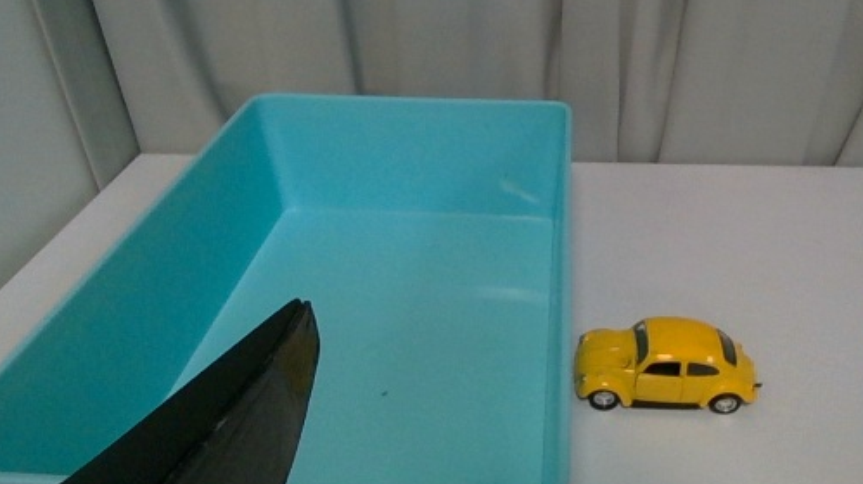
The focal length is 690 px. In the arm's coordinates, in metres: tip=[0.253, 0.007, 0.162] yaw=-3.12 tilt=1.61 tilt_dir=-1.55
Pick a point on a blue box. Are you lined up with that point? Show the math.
Blue box: at (403, 102)
Where the gripper would land if it went straight down: below the image
Error right in the image: about -0.094 m
Error up in the image: about 0.393 m
Image right, in the arm's axes = (cos(yaw), sin(yaw)) = (cos(-3.12), sin(-3.12)) = (-1.000, -0.022)
Image up, in the arm's axes = (-sin(yaw), cos(yaw)) = (0.022, -1.000)
Move = error right * image right + error up * image up = -0.094 * (-1.000, -0.022) + 0.393 * (0.022, -1.000) = (0.103, -0.391) m
New position = tip + move = (0.253, 0.007) + (0.103, -0.391) = (0.356, -0.384) m
Distance to move = sqrt(0.103^2 + (-0.391)^2) = 0.404 m
Lined up (within 0.02 m)? 0.404 >= 0.02, so no
